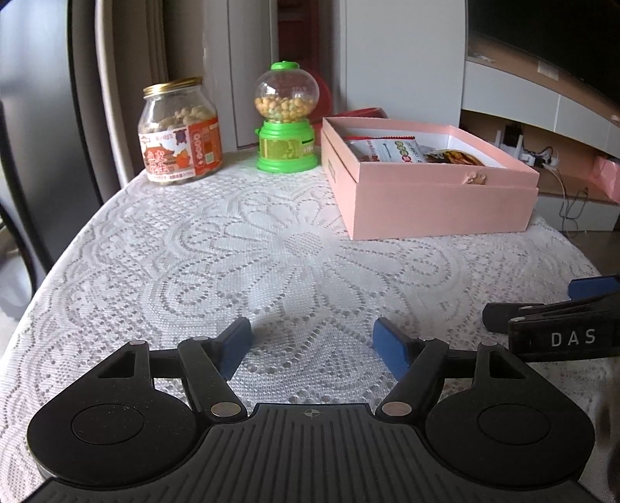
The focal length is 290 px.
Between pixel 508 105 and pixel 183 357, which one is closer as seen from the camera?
pixel 183 357

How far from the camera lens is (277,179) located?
347 mm

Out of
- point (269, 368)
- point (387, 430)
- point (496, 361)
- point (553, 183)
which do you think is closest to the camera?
point (387, 430)

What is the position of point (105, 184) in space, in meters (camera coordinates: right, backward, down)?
(-0.485, -0.544, -0.168)

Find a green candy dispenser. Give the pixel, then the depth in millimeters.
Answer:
[286,120], 343 millimeters

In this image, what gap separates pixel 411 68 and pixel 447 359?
99.6 cm

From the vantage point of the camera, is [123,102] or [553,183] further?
[553,183]

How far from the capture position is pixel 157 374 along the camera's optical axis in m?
0.084

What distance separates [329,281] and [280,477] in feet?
0.518

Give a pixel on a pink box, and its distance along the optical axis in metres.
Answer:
(438, 201), 0.220 metres

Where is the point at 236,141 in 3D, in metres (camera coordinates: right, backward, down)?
(-0.206, -0.740, -0.313)

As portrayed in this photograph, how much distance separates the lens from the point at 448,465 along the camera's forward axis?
0.040 m

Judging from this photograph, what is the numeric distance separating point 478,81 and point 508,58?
306 millimetres

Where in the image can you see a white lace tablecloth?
(271, 252)

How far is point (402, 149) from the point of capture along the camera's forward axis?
0.857ft

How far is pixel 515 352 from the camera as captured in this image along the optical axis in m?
0.111

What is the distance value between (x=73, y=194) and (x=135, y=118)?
25.0cm

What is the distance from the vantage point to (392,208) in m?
0.221

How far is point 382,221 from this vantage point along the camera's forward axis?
0.227 m

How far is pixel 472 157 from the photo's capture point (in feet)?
0.970
